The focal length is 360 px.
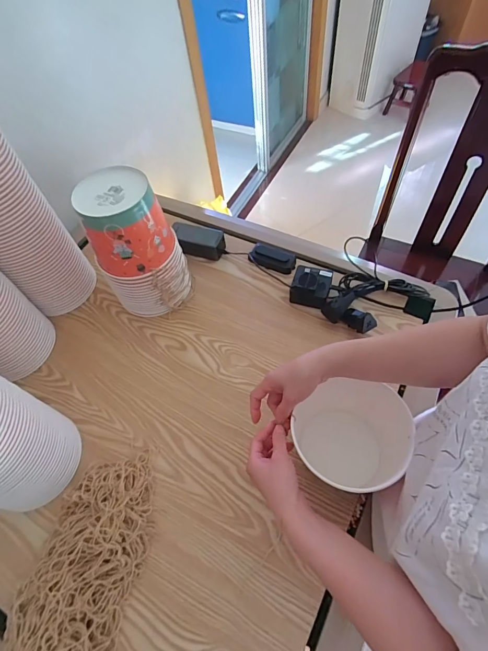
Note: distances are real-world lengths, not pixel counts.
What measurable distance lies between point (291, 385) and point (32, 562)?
1.572 ft

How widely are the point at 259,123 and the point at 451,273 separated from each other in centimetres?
144.4

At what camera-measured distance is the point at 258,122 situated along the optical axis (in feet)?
6.868

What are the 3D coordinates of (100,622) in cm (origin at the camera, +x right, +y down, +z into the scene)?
(-19.5, 40.3, 48.7)

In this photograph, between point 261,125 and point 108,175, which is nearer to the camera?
point 108,175

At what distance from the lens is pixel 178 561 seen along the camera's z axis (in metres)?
0.529

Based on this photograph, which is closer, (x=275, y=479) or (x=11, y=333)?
(x=275, y=479)

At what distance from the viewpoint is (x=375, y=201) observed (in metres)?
2.329

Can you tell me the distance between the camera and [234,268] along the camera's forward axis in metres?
0.826

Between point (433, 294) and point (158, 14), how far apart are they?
1.162m

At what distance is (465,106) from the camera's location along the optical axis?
1969 millimetres

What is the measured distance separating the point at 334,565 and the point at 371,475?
19.1 cm

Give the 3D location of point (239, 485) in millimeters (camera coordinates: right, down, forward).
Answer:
(-7, 261, 585)

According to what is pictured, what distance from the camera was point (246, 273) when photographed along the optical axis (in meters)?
0.818

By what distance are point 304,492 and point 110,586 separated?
1.008 feet

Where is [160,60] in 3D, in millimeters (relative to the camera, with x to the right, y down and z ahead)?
(-283, -894, 1210)

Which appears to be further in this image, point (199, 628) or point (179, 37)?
point (179, 37)

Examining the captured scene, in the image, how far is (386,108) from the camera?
233.0 centimetres

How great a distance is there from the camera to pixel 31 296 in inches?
28.59

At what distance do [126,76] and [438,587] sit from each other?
155.5 centimetres

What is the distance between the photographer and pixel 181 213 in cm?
94.2

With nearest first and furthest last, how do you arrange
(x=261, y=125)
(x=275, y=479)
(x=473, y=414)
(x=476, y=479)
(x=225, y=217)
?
(x=476, y=479)
(x=473, y=414)
(x=275, y=479)
(x=225, y=217)
(x=261, y=125)

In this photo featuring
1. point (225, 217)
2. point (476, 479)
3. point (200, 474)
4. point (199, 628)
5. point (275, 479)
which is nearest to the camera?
point (476, 479)
